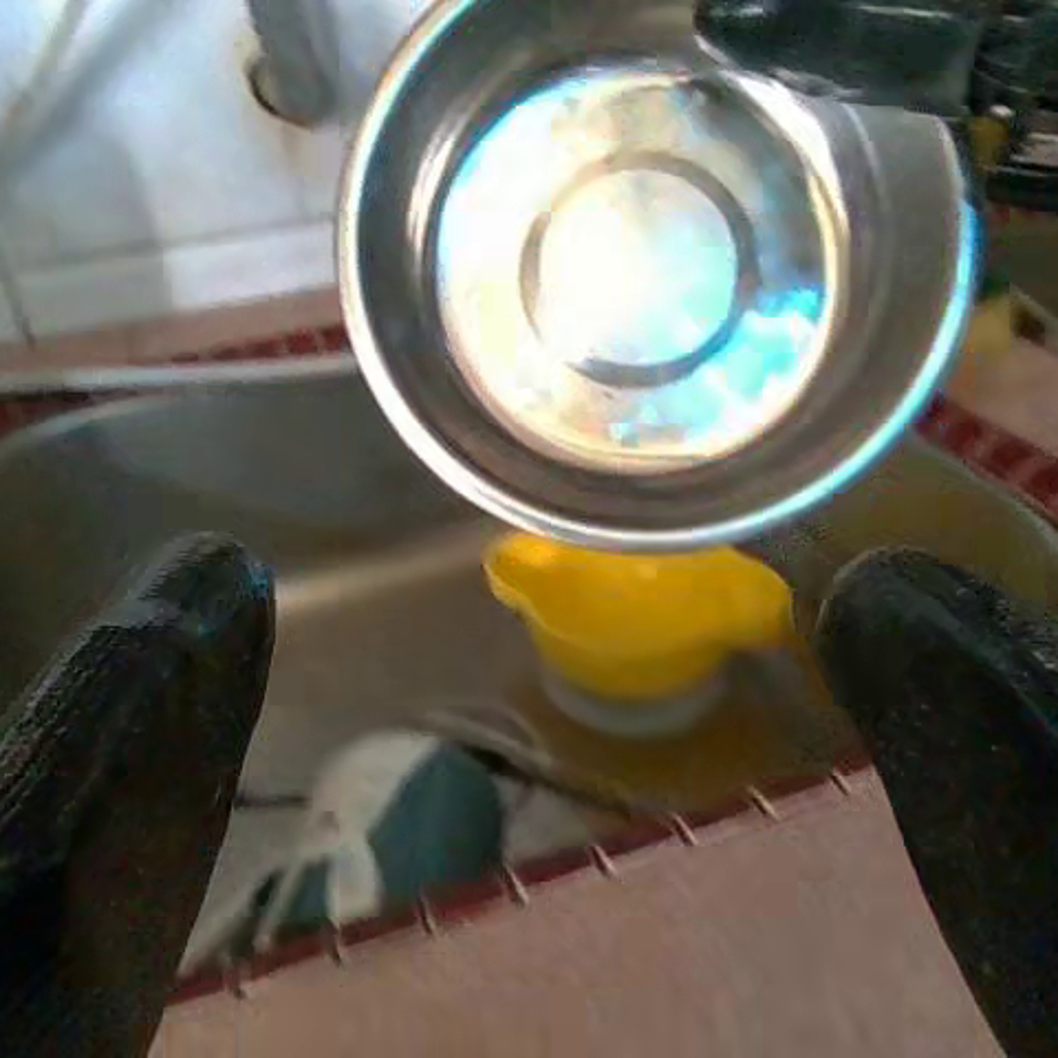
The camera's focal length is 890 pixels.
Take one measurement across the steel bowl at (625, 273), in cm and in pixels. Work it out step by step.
Actual size: about 14.1 cm
Edges: (356, 144), (916, 414)
Size in pixels = sqrt((916 - 356)^2 + (414 - 144)^2) = 622 px
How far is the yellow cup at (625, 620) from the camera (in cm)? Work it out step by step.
Actual size: about 12.5 cm
Edges: (517, 612), (792, 633)
Size in pixels = sqrt((792 - 517)^2 + (633 - 612)^2) = 276 px
Distance from the camera = focal length * actual size / size in pixels = 890 * 12.5 / 276 = 40.3 cm
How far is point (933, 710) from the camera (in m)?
0.081
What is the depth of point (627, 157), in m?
0.223
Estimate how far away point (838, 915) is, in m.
0.175
